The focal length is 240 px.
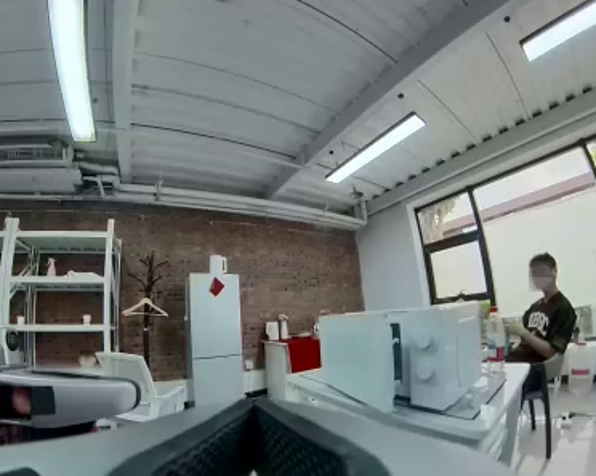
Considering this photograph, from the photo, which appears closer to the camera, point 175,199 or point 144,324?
point 144,324

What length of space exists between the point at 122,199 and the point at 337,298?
3268 mm

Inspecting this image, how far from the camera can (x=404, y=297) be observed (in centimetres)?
350.4

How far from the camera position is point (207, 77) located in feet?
5.531

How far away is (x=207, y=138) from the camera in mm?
2263

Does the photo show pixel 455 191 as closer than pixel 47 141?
No

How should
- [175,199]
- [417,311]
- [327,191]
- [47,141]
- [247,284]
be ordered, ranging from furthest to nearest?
[327,191] → [247,284] → [175,199] → [47,141] → [417,311]

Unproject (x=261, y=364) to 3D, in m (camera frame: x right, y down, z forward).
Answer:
(-0.423, 1.597, 2.764)

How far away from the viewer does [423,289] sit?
10.874 ft

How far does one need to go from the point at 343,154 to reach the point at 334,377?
263.9cm

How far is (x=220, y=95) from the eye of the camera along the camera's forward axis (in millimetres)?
1873

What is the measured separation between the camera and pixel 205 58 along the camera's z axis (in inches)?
60.34

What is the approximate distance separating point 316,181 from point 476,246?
2304 mm

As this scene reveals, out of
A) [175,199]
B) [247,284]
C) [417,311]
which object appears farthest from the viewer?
[247,284]

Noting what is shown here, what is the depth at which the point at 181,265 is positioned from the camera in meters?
2.615

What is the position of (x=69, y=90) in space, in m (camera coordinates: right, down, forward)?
(-1.324, -0.995, 1.013)

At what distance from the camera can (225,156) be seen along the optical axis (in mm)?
2609

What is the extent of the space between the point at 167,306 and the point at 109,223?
1.127m

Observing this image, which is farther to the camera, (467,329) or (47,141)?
(47,141)

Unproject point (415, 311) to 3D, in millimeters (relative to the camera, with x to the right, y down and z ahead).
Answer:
(289, 168, 552)

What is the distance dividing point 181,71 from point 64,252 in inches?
85.30

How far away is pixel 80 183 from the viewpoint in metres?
1.943

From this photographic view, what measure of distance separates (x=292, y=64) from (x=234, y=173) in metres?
1.513
